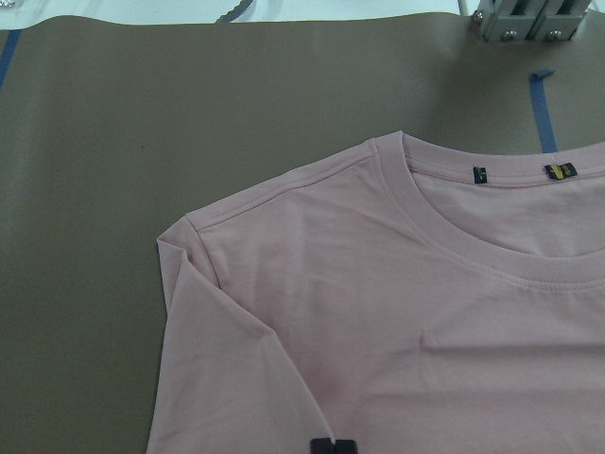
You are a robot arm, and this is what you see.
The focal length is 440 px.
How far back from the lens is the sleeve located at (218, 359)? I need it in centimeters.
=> 24.3 centimeters or so.
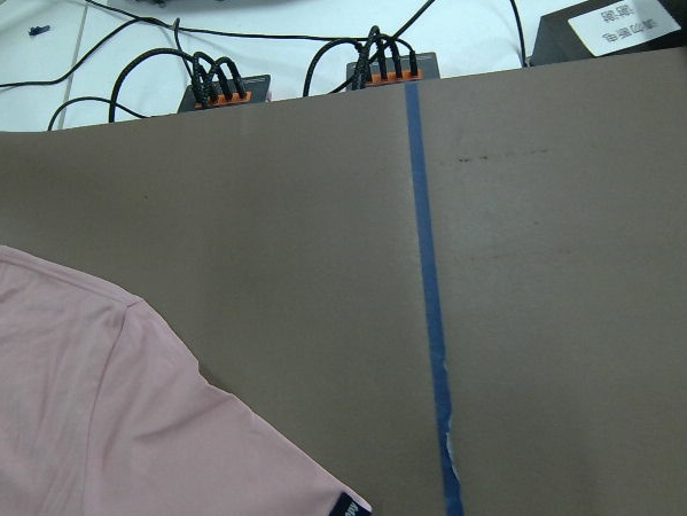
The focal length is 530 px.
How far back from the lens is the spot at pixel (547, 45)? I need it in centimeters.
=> 47.8 centimeters or so.
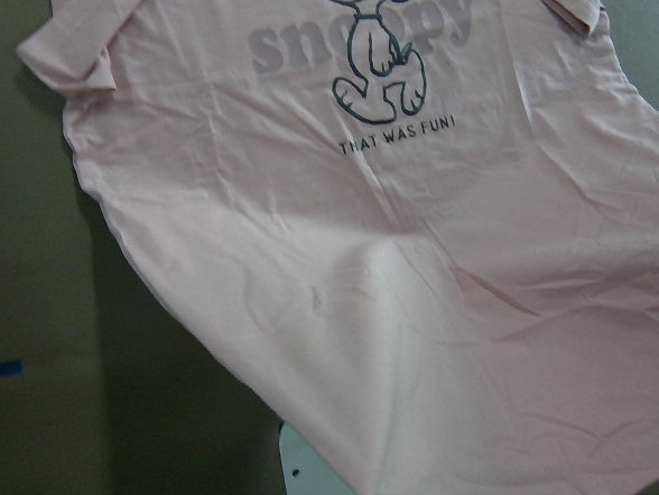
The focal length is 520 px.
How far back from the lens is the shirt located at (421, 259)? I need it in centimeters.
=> 43.0 centimeters or so.
